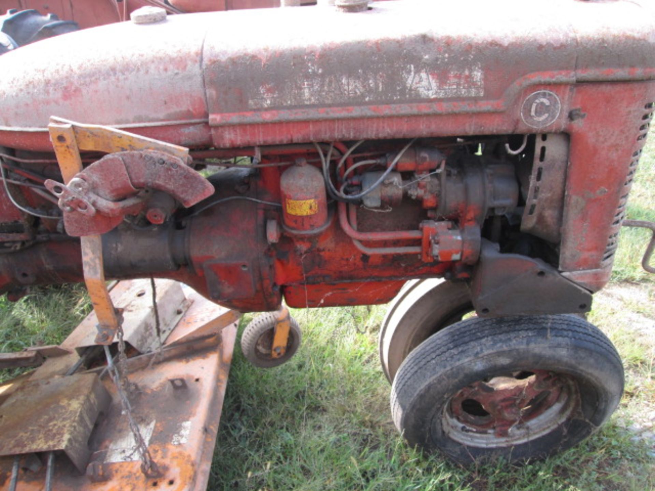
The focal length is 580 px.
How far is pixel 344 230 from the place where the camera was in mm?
1961

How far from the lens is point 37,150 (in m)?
1.76

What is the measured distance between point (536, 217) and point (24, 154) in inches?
66.0

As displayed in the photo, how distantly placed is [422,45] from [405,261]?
78cm

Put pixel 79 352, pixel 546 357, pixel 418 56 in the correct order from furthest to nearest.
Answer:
pixel 79 352, pixel 546 357, pixel 418 56

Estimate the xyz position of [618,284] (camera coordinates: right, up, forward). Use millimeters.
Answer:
(1770, -238, 3516)

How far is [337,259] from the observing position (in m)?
2.08

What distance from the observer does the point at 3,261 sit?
2.03 metres

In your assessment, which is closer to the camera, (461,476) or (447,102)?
(447,102)

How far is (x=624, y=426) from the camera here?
2.56 metres

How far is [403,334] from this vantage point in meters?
2.58

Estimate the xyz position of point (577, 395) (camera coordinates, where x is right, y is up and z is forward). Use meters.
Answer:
(0.99, -0.59, 2.28)

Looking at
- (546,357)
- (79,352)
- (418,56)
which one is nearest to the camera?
(418,56)

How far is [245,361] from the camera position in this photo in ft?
9.59

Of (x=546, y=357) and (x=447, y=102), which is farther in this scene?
(x=546, y=357)

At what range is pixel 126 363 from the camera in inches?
89.8

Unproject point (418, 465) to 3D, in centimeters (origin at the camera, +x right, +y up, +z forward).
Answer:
(37, -90, 235)

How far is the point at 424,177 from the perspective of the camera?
1.86 m

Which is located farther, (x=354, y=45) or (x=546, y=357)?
(x=546, y=357)

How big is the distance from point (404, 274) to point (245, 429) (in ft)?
3.39

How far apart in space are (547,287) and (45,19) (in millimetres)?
3226

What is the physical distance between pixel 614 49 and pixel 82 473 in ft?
7.21

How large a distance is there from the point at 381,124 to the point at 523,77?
1.39 ft
